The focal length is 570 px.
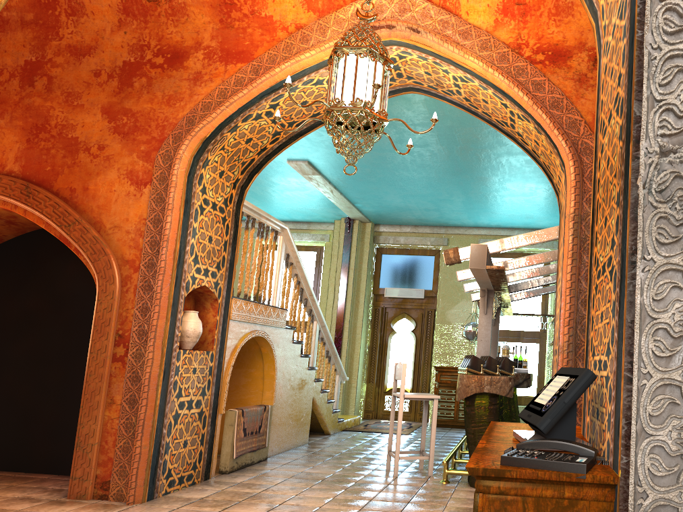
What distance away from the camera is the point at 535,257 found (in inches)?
285

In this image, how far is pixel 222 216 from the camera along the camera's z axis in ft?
21.7

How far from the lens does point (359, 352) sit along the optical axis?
1275 cm

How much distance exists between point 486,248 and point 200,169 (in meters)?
2.93

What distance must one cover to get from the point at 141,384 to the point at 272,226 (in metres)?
2.88

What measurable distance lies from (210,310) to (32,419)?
7.04ft

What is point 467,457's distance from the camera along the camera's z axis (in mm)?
8007

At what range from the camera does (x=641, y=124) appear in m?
1.69

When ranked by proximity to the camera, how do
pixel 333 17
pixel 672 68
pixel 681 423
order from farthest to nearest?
pixel 333 17 > pixel 672 68 > pixel 681 423

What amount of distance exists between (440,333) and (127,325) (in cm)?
797

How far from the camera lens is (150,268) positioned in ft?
19.2

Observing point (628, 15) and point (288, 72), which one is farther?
point (288, 72)

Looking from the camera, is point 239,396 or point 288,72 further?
point 239,396

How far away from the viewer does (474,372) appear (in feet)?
20.0

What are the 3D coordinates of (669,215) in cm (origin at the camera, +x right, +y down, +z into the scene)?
(95, -13, 154)

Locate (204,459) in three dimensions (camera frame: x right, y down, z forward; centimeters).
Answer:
(-136, 215, 640)

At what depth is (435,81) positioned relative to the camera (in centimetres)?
614

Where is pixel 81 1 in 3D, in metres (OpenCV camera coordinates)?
(-2.44, -2.42, 6.48)

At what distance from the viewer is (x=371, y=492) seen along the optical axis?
19.1 feet

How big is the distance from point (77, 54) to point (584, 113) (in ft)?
16.2

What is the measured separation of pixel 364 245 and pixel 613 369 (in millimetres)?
11462

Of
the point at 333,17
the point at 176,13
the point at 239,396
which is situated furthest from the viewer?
the point at 239,396

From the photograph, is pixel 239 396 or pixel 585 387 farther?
pixel 239 396
